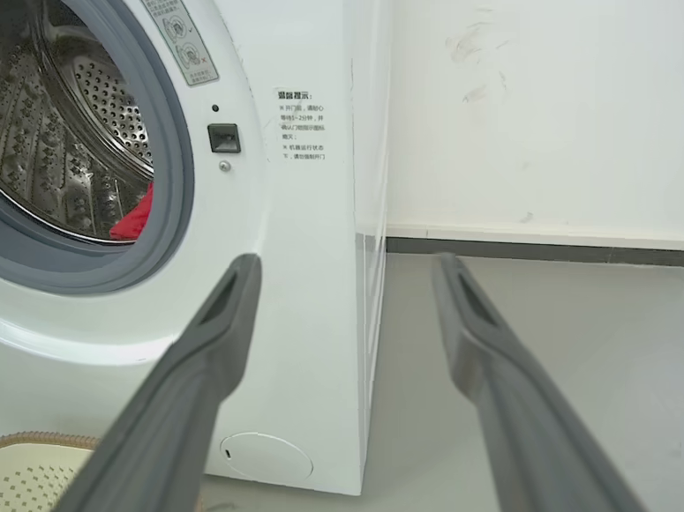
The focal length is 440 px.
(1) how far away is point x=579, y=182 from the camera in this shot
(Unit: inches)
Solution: ~35.0 inches.
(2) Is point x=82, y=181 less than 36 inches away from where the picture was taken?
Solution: Yes.
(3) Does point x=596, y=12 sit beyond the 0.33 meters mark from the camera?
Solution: Yes.
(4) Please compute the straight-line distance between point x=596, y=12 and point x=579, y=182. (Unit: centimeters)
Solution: ~31.8 centimeters.
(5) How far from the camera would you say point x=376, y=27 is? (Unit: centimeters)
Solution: ~41.1 centimeters.
